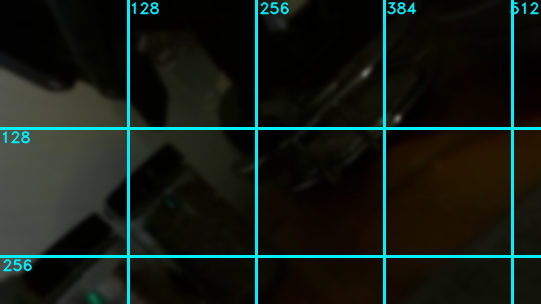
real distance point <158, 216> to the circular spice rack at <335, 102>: 0.100 m.
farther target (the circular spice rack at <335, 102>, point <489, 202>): The circular spice rack at <335, 102>.
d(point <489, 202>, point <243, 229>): 0.107 m.
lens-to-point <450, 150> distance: 0.151 m.
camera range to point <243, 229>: 0.171 m.
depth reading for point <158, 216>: 0.153 m.
